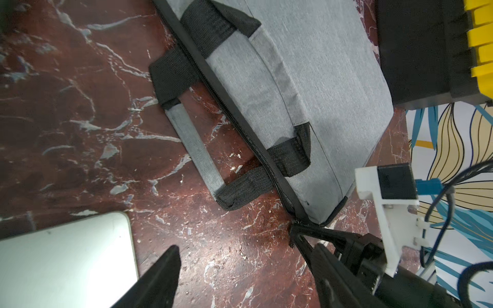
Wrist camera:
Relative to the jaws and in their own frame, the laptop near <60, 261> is 0.134 meters left, 0.033 meters down and 0.016 meters forward.
